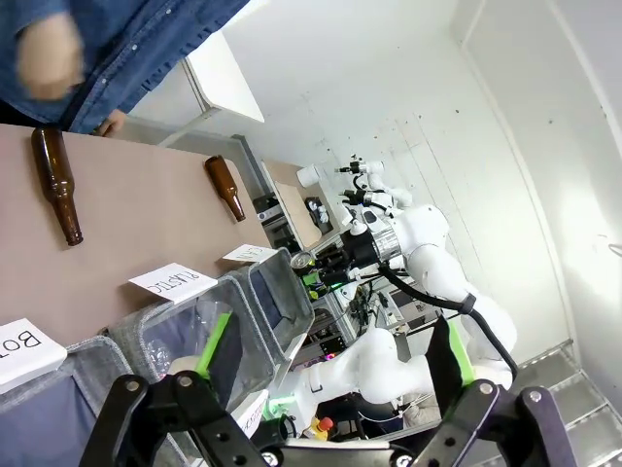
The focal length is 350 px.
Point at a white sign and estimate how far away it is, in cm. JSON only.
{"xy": [247, 253], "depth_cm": 83.8}
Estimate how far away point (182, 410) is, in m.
0.092
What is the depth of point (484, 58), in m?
2.450
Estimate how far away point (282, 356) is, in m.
0.713
